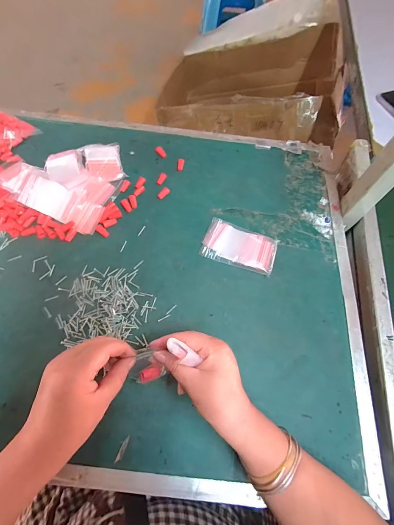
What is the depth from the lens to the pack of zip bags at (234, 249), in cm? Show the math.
Edges: (204, 235), (275, 259)
Actual size parallel to the image plane: about 12.0 cm
Size in the image = sqrt((275 - 204)^2 + (259 - 235)^2) = 75 px
Focal length: about 280 px
Distance from the camera = focal length * actual size / size in the image = 280 * 12.0 / 75 = 44.8 cm
